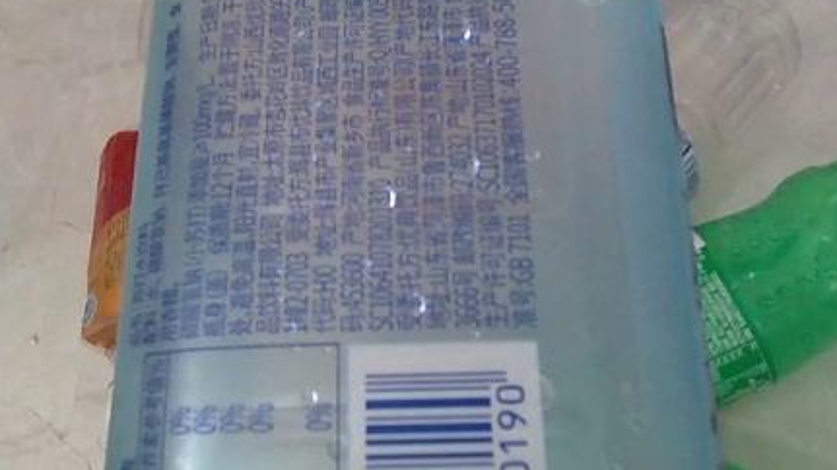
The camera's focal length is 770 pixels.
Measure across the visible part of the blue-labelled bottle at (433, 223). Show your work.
Physical span ≈ 4.8 cm
Opposite edges: (131, 223), (688, 223)
Span in the image = 688 - 131 = 557 px
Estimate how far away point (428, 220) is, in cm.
6.2
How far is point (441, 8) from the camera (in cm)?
6.8
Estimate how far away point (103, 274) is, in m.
0.309
